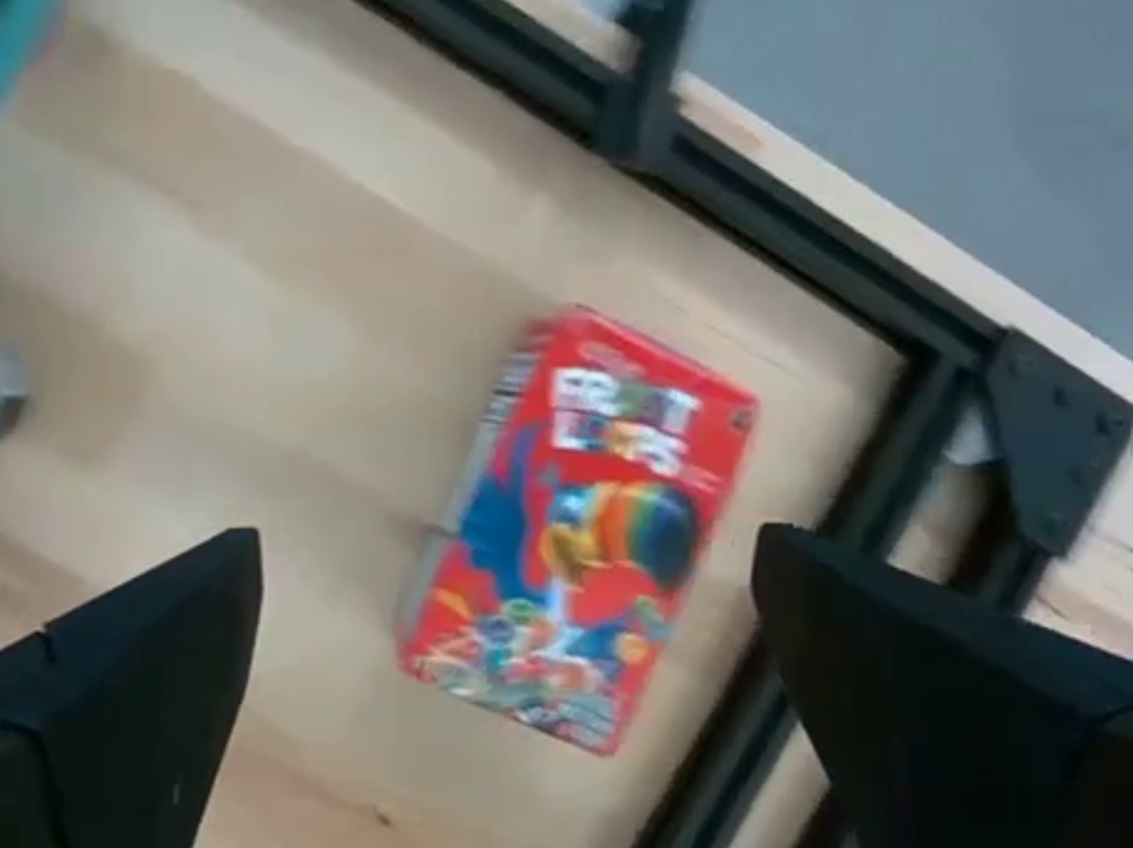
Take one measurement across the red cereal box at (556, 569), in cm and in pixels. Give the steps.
Actual span ≈ 12.1 cm
Edges: (495, 712), (653, 344)
Span in the image = √((653 - 495)² + (712 - 344)²) = 400 px
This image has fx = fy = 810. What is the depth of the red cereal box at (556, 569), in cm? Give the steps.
Depth = focal length × actual span / span in the image = 810 × 12.1 / 400 = 24.5 cm
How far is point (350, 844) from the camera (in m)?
0.280
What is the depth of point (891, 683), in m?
0.080
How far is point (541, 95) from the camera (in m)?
0.270
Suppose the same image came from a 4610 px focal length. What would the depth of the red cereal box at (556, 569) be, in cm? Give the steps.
Depth = focal length × actual span / span in the image = 4610 × 12.1 / 400 = 139.5 cm
